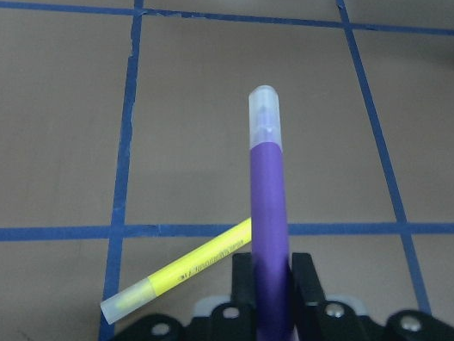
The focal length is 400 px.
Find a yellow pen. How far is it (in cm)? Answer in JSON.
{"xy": [141, 293], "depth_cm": 28.4}
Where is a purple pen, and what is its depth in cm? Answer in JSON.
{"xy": [269, 222], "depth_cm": 15.8}
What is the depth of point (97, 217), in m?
0.32
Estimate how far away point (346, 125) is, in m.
0.40
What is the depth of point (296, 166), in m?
0.37
